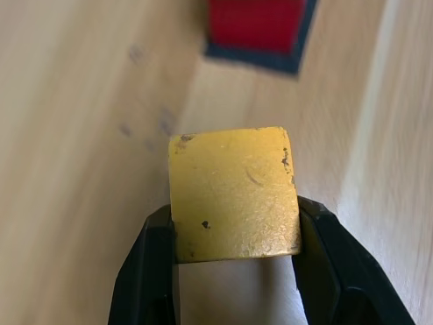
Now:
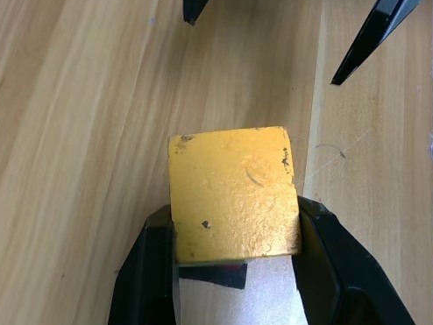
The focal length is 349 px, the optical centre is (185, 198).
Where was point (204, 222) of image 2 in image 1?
moved
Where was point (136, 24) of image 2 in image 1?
out of view
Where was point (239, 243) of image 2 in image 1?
moved
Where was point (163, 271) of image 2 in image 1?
on the gripper
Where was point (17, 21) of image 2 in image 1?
out of view
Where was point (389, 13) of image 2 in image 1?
out of view
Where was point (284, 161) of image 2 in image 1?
moved
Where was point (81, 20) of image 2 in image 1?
out of view
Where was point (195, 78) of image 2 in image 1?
out of view
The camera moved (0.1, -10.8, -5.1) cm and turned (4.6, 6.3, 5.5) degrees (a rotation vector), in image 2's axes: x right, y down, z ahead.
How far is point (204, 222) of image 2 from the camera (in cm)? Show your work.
Match in image 1: it moved, so can't triangulate
Depth ≈ 11.3 cm
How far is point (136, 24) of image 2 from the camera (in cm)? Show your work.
Match in image 1: out of view, so can't triangulate
Depth ≈ 29.1 cm
